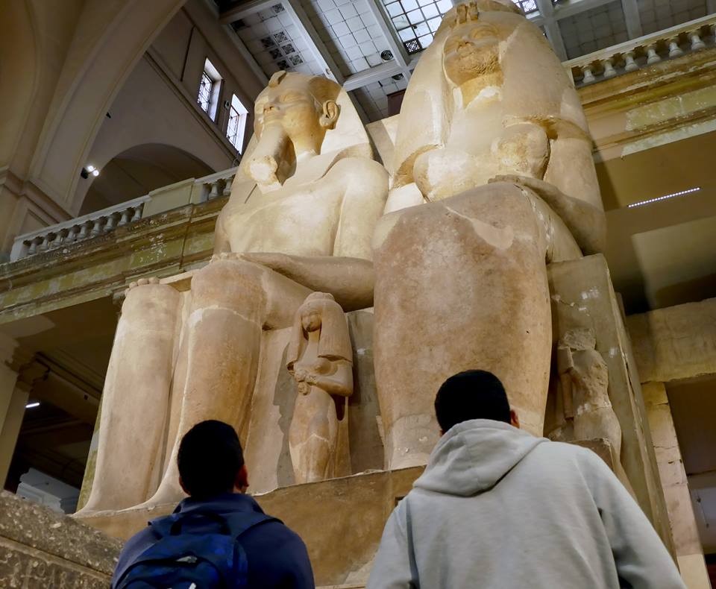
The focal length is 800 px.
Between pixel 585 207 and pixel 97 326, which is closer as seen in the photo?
pixel 585 207

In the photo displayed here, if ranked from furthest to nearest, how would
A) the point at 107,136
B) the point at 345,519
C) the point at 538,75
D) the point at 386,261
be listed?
the point at 107,136 > the point at 538,75 > the point at 386,261 > the point at 345,519

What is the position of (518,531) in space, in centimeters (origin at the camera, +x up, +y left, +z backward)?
(-37, -25, -127)

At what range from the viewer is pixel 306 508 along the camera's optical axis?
7.82ft

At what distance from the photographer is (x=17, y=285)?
9469 millimetres

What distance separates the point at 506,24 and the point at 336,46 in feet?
37.9

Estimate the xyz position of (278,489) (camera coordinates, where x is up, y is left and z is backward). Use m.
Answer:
(-0.59, 0.24, -2.45)

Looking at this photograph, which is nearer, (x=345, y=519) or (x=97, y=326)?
(x=345, y=519)

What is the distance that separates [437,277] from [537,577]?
1.54 meters

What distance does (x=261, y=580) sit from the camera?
1.31 m

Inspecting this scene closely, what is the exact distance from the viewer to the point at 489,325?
253 centimetres

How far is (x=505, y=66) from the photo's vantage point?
3932 mm

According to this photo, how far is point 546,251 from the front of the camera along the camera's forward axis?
293cm

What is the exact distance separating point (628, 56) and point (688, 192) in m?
1.41

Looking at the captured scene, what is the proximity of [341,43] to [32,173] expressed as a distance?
641cm

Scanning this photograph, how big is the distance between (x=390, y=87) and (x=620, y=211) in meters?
9.73

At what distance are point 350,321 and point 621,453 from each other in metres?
1.19

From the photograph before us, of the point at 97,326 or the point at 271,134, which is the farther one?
the point at 97,326

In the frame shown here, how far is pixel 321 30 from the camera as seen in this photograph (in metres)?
14.9

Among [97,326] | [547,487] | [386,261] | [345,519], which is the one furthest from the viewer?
[97,326]

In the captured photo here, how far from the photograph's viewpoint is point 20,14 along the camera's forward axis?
461 inches

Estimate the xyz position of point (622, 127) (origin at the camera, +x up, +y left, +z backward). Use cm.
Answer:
(136, -216, -657)

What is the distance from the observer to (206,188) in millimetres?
9078
